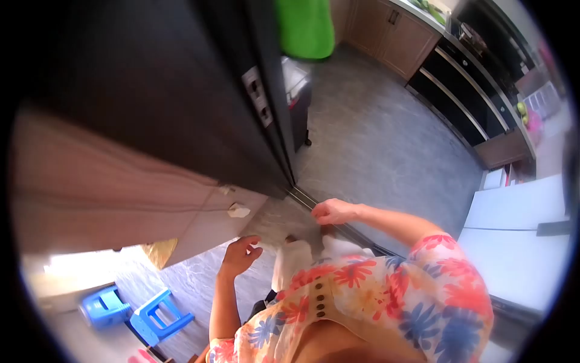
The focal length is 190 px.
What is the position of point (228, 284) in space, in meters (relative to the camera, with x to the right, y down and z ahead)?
(-0.139, 0.232, 0.331)

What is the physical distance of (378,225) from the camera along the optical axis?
0.37 meters

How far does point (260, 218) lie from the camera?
3.976ft

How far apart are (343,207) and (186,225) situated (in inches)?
16.22

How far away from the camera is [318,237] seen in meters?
1.19

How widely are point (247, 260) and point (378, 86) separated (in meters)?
1.47

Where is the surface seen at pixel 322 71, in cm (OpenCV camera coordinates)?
(22.0, -77.2, 121.5)

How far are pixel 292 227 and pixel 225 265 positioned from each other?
883mm

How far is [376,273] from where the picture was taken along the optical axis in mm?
216

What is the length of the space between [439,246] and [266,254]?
1095 millimetres

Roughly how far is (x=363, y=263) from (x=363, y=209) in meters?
0.17

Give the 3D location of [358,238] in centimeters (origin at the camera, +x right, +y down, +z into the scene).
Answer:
(44.0, 42.5, 115.8)

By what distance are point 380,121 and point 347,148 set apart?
0.34m

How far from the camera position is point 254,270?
112.6cm

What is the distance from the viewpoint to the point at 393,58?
3.390 feet

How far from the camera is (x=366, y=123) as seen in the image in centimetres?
124.3

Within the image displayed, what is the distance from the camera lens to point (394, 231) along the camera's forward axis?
35.1 centimetres

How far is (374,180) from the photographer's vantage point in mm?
1194
